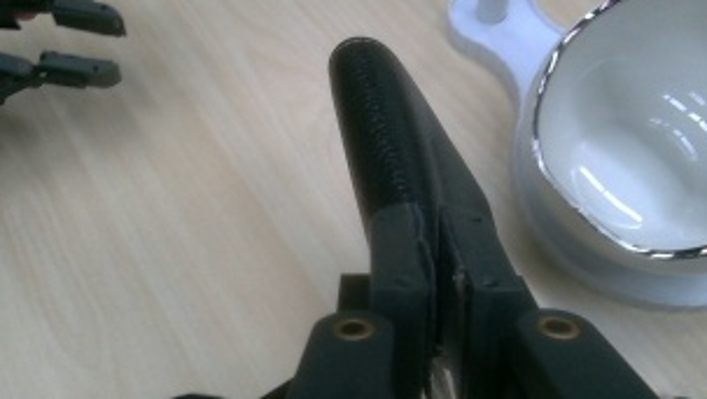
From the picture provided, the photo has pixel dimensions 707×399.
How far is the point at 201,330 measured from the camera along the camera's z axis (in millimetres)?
292

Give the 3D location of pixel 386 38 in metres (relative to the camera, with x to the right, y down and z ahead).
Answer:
(0.023, -0.110, 0.350)

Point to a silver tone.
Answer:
(689, 248)

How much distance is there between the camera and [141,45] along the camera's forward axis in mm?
371

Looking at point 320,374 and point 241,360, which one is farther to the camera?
point 241,360

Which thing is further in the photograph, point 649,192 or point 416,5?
point 416,5

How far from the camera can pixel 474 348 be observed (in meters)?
0.077

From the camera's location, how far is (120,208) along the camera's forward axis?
32.6 centimetres

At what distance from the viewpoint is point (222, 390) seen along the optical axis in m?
0.278

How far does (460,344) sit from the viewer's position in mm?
79

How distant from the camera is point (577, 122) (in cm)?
27.6

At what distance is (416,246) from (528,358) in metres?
0.031

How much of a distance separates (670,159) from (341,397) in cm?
27.5

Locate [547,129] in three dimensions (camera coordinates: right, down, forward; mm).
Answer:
(95, -34, 245)

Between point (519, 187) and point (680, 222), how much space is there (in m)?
0.085

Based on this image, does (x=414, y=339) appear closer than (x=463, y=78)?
Yes

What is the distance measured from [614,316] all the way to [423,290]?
9.36 inches

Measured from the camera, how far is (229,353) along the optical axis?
0.285 metres
